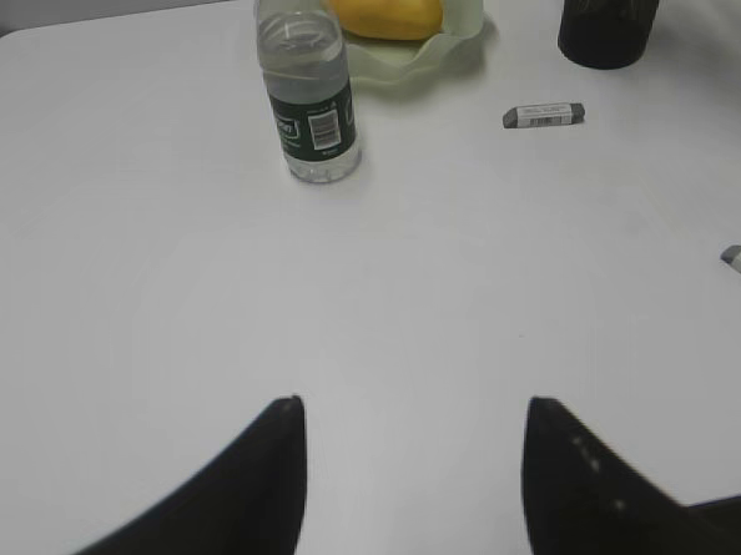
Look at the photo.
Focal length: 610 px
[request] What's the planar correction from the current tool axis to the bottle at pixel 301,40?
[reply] 69 mm to the left, 76 mm up
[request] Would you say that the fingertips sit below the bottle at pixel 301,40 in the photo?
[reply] yes
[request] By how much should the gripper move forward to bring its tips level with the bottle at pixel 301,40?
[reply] 329 mm
